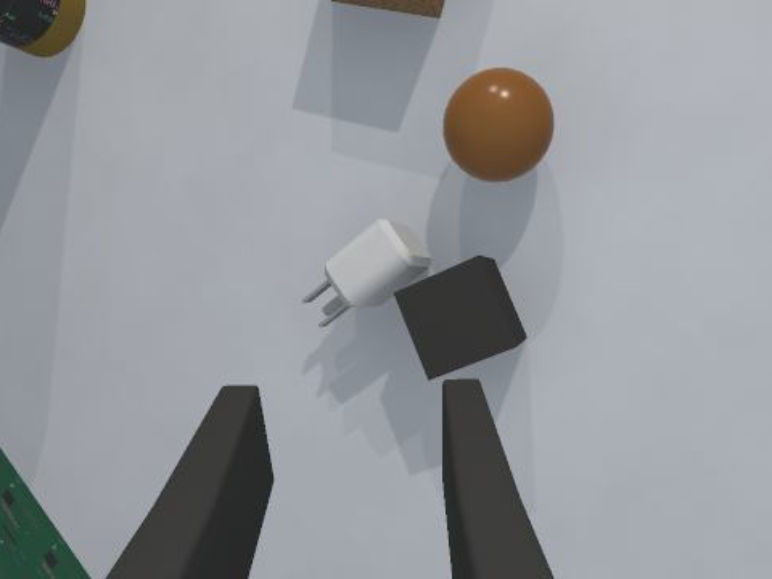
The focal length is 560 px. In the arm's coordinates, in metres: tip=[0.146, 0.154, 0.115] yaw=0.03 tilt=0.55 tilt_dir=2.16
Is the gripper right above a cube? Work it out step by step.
Cube: at (460, 316)
Spot straight below the gripper: (468, 358)
Offset right in the picture: about -0.003 m
Offset up in the picture: about 0.016 m
Picture right, in the arm's axes = (cos(yaw), sin(yaw)) = (cos(0.03), sin(0.03)) = (1.000, 0.030)
Picture up, in the arm's axes = (-sin(yaw), cos(yaw)) = (-0.030, 1.000)
Move = offset right * picture right + offset up * picture up = -0.003 * (1.000, 0.030) + 0.016 * (-0.030, 1.000) = (-0.003, 0.016) m
Target = tip + move = (0.146, 0.154) + (-0.003, 0.016) = (0.143, 0.170) m
Length of the move = sqrt((-0.003)^2 + 0.016^2) = 0.016 m
Lined up (within 0.02 m)? 0.016 < 0.02, so yes
